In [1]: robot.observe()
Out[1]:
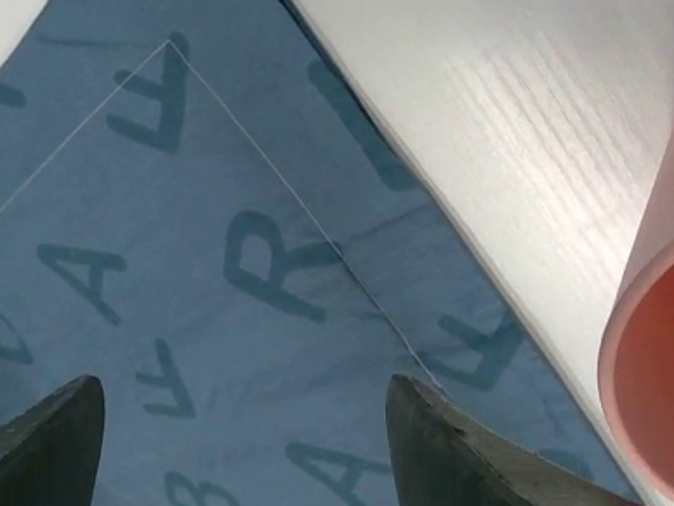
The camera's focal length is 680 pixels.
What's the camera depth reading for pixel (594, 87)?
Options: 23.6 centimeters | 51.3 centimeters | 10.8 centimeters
23.6 centimeters
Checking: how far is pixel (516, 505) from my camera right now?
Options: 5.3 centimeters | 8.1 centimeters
8.1 centimeters
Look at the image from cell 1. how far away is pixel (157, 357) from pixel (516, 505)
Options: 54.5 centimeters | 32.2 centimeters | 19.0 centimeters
32.2 centimeters
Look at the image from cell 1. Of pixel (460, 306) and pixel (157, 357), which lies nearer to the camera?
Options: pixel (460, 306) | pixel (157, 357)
pixel (460, 306)
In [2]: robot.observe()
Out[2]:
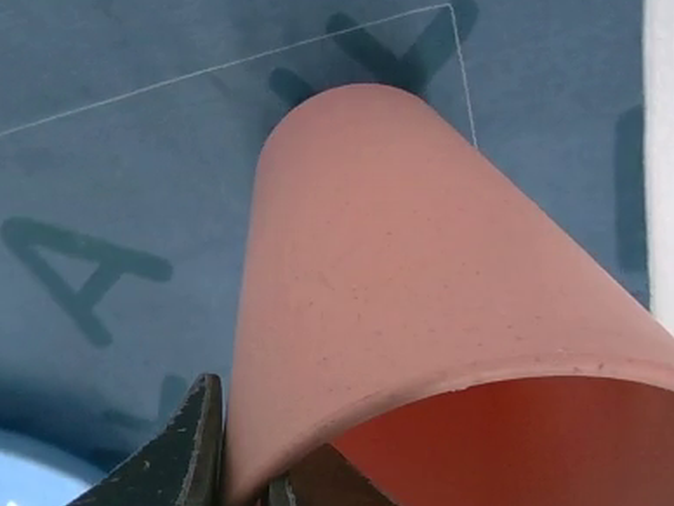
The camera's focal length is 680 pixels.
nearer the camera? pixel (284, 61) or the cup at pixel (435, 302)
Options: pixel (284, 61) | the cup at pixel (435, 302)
the cup at pixel (435, 302)
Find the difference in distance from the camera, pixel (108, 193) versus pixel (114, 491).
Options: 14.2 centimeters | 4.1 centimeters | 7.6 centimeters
14.2 centimeters
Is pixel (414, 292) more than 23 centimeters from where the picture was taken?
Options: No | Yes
No
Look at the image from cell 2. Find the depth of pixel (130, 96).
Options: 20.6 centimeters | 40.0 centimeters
20.6 centimeters
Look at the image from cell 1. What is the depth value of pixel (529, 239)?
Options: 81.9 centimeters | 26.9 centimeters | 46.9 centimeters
26.9 centimeters
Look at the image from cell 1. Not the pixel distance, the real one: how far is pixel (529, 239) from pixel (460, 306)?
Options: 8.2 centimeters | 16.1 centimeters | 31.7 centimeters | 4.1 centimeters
4.1 centimeters
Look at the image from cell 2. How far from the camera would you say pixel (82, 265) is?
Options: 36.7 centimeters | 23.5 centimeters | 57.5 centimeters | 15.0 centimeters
23.5 centimeters
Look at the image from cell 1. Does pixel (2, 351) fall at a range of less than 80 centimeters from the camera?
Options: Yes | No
Yes
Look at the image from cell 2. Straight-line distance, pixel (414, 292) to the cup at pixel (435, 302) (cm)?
0.4 centimeters
